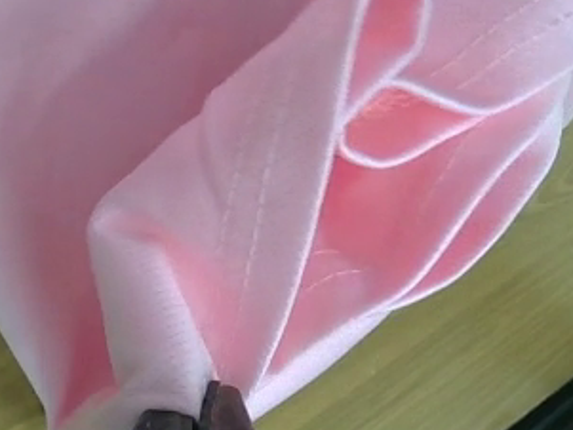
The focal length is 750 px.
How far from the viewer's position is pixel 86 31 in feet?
0.58

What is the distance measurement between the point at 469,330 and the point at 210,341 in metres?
0.27

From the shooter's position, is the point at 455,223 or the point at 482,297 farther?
the point at 482,297

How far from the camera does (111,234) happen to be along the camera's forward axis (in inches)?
5.66

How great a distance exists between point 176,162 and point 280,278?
0.105ft

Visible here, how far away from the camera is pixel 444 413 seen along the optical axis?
0.41 metres

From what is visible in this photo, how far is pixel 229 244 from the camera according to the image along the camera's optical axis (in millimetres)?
141

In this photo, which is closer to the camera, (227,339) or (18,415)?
(227,339)

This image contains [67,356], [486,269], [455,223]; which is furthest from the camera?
[486,269]

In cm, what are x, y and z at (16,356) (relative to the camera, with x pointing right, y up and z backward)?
(-7.7, -4.0, -20.3)

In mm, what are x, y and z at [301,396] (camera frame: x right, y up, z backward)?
(7, -79, -319)

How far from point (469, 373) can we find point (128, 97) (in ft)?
0.95

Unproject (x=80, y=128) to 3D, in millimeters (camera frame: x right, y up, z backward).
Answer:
(-51, 21, -184)

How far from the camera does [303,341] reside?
15.8 centimetres

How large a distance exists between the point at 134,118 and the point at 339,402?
19.7 centimetres

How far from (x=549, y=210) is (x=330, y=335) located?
0.25 meters

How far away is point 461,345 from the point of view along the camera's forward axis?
1.278ft

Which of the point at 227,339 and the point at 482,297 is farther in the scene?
the point at 482,297

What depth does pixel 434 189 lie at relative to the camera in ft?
0.56

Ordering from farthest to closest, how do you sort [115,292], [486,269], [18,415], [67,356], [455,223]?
[486,269] > [18,415] > [67,356] > [455,223] > [115,292]

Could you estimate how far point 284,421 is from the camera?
0.32 metres

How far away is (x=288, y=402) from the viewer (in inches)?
12.39

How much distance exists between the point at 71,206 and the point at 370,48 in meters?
0.09
